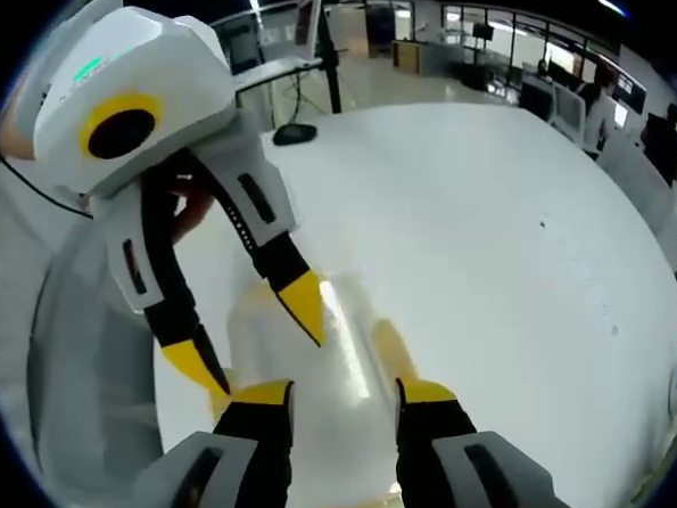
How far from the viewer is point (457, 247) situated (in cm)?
27.1

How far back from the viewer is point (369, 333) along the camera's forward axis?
0.737 feet

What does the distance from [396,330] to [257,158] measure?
195 mm

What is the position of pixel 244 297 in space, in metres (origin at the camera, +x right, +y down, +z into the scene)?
(-0.111, 0.051, 0.265)

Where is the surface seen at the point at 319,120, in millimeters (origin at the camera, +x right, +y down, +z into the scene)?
(-50, -344, 551)

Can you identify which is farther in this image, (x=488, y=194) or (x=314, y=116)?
(x=314, y=116)

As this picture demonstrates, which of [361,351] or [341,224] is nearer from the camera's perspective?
[361,351]

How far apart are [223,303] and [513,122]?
0.874 m

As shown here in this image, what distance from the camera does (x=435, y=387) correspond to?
0.084m

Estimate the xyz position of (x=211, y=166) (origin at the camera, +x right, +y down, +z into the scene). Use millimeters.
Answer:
(-56, -39, 91)

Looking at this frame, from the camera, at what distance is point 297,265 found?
0.374 ft

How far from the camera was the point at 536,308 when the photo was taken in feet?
0.680

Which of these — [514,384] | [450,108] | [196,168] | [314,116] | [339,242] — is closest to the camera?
[196,168]

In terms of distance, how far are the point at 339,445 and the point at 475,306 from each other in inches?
7.61

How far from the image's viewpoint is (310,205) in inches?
13.52

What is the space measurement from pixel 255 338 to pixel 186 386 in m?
0.109

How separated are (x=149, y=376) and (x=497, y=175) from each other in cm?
63.0

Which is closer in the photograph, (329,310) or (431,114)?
(329,310)

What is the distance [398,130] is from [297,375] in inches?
19.65

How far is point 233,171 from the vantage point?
95mm

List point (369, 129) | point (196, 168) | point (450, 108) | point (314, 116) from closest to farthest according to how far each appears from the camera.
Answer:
point (196, 168), point (369, 129), point (450, 108), point (314, 116)

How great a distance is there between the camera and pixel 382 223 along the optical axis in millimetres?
306

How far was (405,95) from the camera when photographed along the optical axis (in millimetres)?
2705
